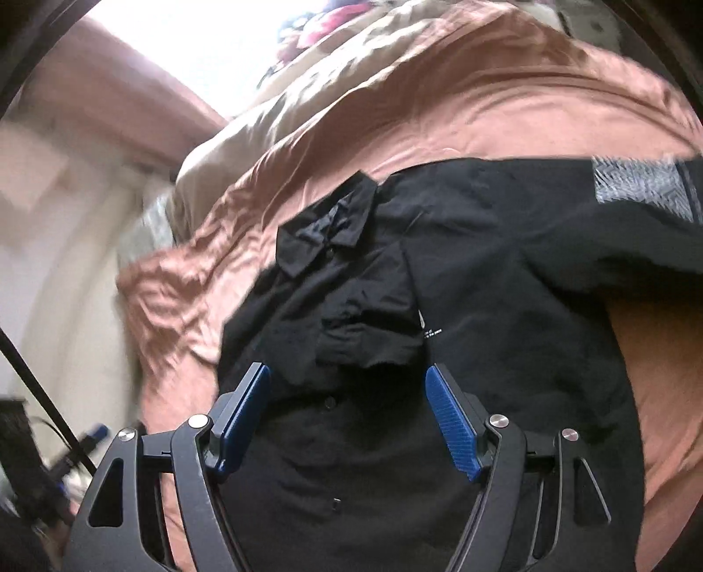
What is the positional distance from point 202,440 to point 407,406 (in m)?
0.236

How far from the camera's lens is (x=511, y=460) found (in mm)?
53

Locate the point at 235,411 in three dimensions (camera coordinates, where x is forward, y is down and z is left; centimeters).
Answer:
(7.7, 3.9, 3.8)

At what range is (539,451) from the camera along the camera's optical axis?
5.8cm

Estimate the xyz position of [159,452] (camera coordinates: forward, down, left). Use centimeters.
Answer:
(5.5, 4.8, 5.7)

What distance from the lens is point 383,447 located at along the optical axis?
254 millimetres

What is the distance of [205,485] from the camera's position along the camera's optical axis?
0.045 metres

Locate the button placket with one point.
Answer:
[330, 402]

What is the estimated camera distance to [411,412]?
0.841 ft

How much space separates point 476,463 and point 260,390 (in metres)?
0.082

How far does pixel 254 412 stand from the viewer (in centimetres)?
9.0

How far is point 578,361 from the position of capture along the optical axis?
165 millimetres

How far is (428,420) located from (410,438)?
2.7cm

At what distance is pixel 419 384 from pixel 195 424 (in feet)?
0.772

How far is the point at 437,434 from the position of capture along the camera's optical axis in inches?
8.96
